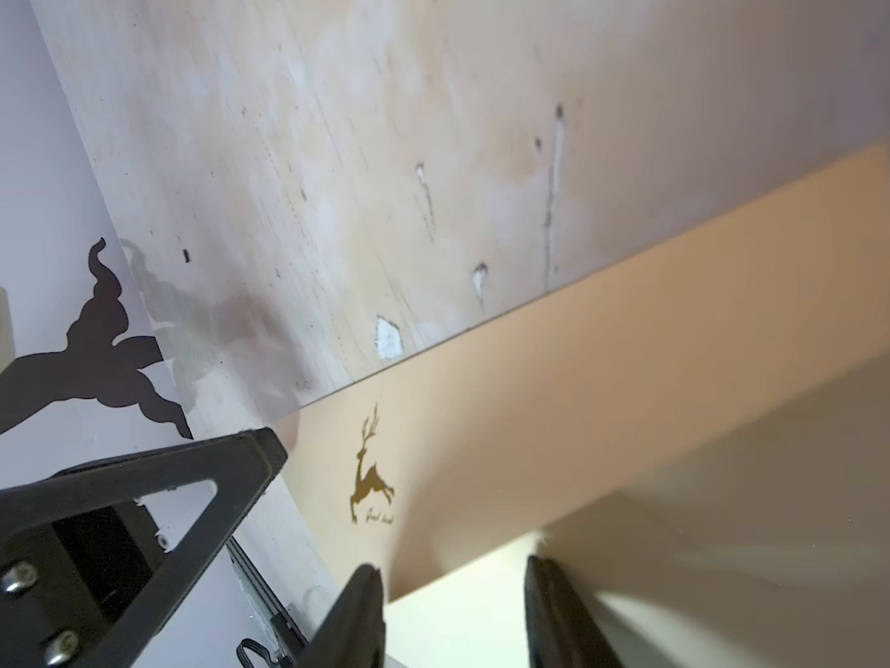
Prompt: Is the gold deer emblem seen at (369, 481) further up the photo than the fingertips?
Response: Yes.

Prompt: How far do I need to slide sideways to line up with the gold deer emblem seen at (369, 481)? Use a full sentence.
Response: The horizontal offset in the image from the tool tip to the gold deer emblem seen at (369, 481) is 1.2in left.

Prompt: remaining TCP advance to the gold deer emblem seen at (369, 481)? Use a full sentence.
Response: Only counting the approach direction, the gold deer emblem seen at (369, 481) is forward of the fingertip plane by 1.8in.

